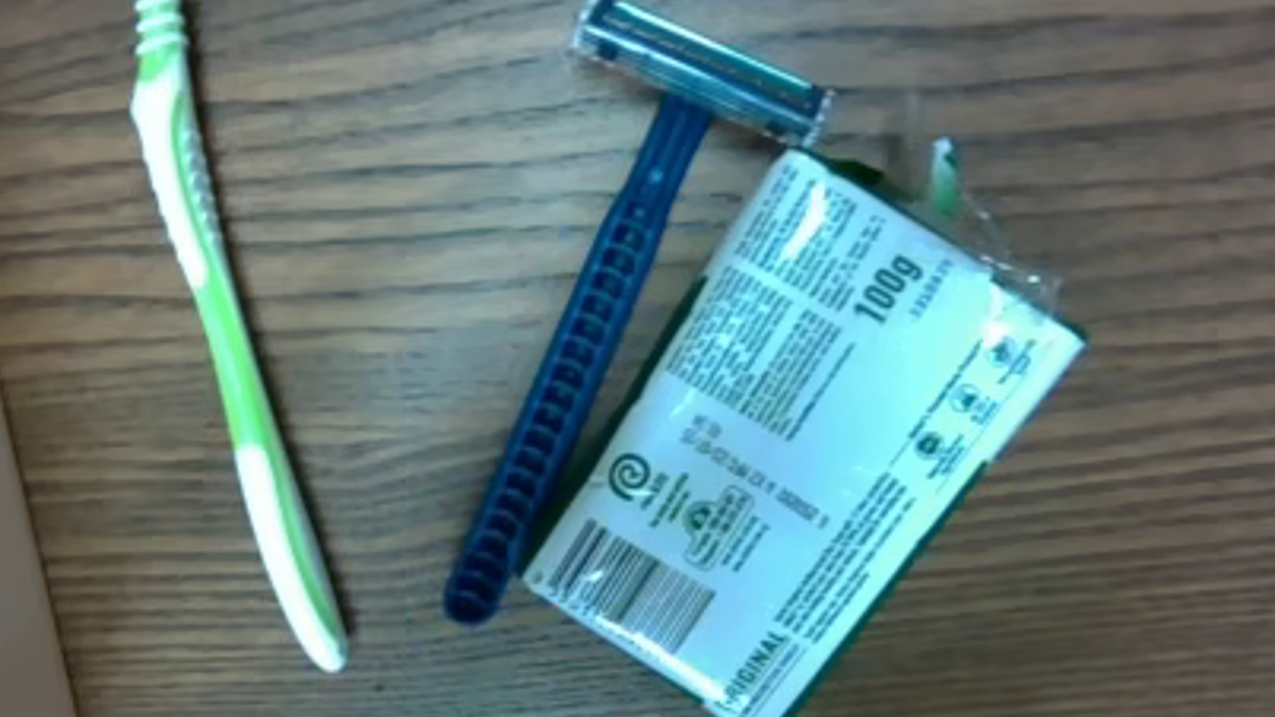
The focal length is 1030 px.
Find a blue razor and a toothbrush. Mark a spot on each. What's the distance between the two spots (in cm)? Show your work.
Blue razor: at (715, 84), depth ~ 16.7 cm
Toothbrush: at (166, 106), depth ~ 18.6 cm
Difference in the image plane ~ 9.6 cm
Depth difference = 18.6 - 16.7 = 1.9 cm
Total distance = sqrt(difference in the image plane**2 + depth difference**2) = sqrt(9.6**2 + 1.9**2) = 9.8 cm
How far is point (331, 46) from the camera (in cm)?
18.9
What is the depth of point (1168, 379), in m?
0.184
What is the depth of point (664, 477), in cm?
17.3
